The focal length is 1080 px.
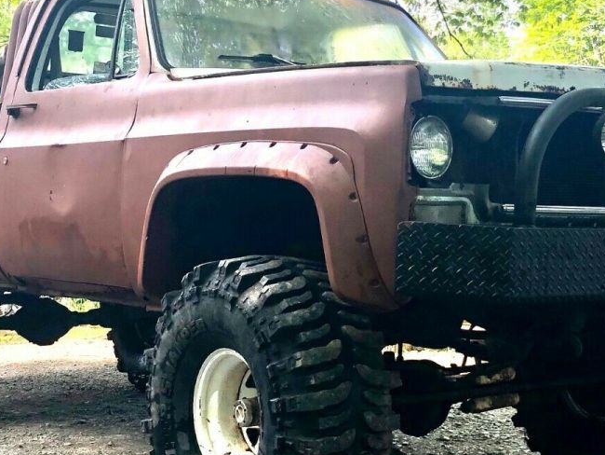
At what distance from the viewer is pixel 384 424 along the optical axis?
3.49 metres

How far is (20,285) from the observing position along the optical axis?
18.4 feet

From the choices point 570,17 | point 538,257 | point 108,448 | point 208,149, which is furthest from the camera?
point 570,17

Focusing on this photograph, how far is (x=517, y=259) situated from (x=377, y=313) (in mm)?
638

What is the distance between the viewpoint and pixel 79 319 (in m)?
6.77

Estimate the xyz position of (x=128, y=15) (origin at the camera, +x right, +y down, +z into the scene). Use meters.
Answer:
(-0.77, -0.94, 4.80)

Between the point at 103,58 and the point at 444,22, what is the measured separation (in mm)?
11528

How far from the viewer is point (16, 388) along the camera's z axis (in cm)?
833

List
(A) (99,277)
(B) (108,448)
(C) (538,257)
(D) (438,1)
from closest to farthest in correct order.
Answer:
1. (C) (538,257)
2. (A) (99,277)
3. (B) (108,448)
4. (D) (438,1)

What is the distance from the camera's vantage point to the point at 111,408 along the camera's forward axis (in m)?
7.30

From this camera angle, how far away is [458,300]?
3508mm

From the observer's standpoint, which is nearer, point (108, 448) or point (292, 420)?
point (292, 420)

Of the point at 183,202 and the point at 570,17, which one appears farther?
the point at 570,17

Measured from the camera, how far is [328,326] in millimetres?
3511

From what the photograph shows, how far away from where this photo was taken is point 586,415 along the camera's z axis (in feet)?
15.9

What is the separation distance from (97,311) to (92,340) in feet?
18.6

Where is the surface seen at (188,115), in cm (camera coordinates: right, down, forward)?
(-43, -43, 412)

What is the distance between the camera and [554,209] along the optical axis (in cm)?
360

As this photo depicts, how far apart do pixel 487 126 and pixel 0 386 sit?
5.99m

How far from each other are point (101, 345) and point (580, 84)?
8.64 meters

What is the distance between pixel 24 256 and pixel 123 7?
1284mm

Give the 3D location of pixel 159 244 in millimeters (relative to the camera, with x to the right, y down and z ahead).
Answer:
(-550, 66, 4180)

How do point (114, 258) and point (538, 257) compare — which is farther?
point (114, 258)
